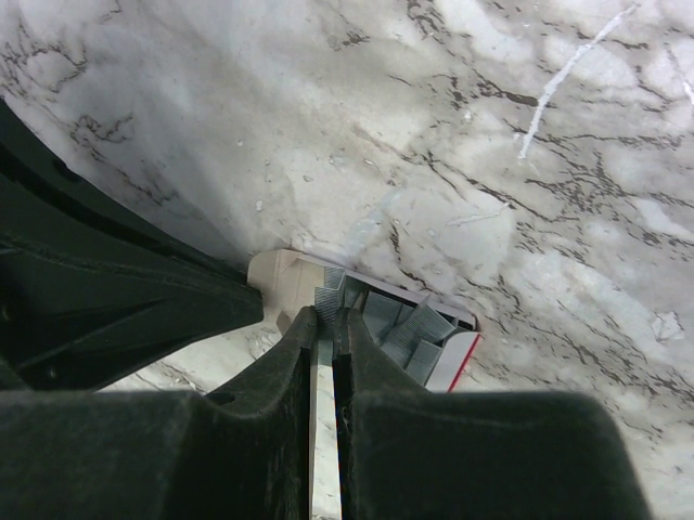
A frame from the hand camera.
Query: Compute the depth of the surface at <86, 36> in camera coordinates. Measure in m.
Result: 0.15
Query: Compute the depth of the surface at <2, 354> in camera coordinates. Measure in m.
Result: 0.12
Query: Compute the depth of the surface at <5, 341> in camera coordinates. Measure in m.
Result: 0.12
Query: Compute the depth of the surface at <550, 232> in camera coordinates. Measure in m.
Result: 0.13
